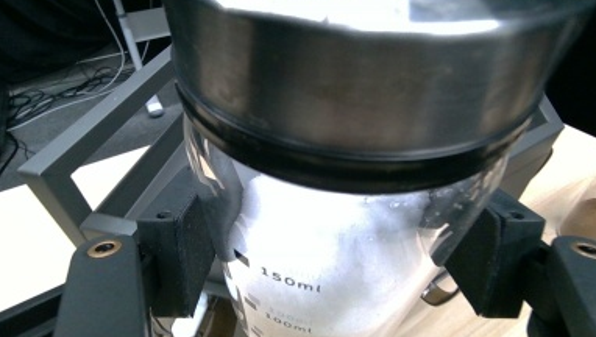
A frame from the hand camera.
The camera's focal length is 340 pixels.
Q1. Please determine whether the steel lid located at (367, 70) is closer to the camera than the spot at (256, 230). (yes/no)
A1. yes

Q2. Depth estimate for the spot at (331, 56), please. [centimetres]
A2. around 3.8 cm

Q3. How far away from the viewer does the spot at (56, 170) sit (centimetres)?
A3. around 13.2 cm

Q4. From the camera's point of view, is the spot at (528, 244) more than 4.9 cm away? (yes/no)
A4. yes

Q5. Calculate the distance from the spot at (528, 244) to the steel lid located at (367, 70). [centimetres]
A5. around 6.2 cm

